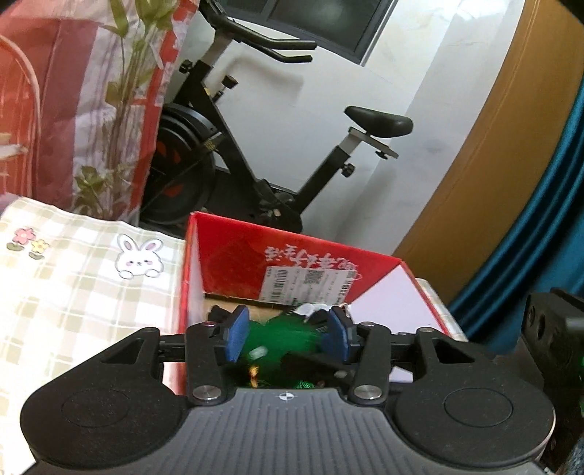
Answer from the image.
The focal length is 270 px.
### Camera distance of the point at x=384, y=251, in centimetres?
92.0

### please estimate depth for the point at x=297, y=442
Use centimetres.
4.5

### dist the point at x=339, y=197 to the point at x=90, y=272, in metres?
1.173

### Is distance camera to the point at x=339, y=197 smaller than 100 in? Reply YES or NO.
YES

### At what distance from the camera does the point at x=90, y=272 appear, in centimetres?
29.1

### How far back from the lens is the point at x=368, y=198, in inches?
47.2

